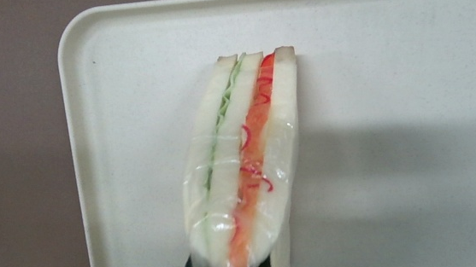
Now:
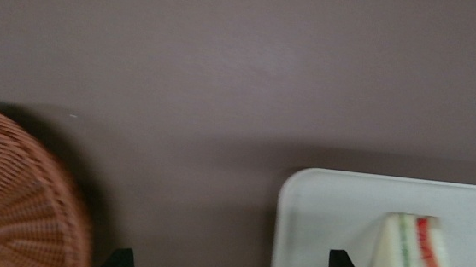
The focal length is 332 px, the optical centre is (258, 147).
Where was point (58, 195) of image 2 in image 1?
out of view
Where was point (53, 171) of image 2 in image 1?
out of view
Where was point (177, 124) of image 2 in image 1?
out of view
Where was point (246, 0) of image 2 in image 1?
out of view
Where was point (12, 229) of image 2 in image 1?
out of view
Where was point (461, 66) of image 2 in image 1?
out of view
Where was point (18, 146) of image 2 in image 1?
out of view
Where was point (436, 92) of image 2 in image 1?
out of view
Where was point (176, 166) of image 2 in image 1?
out of view
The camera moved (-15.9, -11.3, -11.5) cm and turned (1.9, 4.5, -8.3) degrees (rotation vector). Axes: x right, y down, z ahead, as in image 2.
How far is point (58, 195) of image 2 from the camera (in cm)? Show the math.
Same point in image 1: out of view, so can't triangulate
Estimated depth ≈ 28.8 cm
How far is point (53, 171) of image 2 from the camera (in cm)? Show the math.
Same point in image 1: out of view, so can't triangulate
Estimated depth ≈ 28.4 cm
